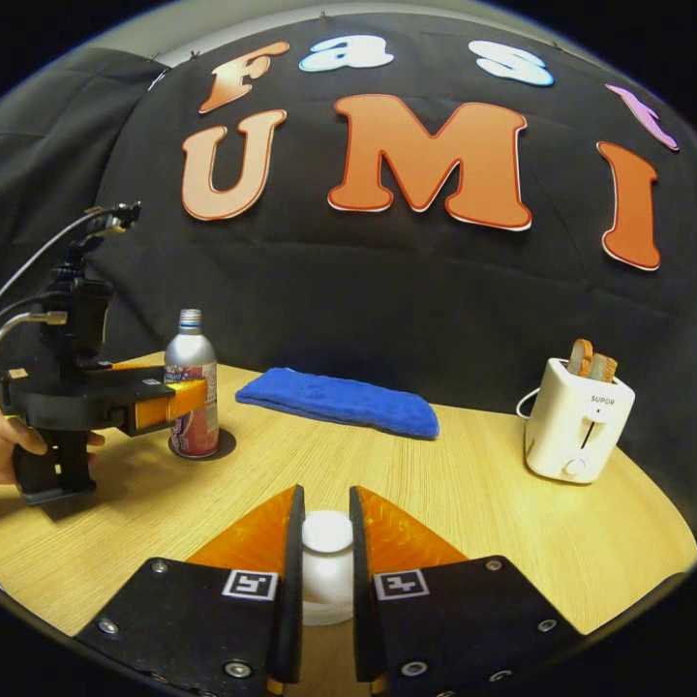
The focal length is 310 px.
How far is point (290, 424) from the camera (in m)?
0.479
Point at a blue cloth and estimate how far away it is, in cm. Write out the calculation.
Position in the image: (322, 398)
Endpoints: (248, 384), (436, 418)
Size in pixels = sqrt((436 - 248)**2 + (418 - 384)**2) = 191 px
Actual size ~ 34.5 cm
Distance = focal length * actual size / size in pixels = 310 * 34.5 / 191 = 56.0 cm
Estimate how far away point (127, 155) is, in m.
0.622
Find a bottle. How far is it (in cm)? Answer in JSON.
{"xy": [189, 351], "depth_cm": 31.2}
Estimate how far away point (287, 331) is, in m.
0.645
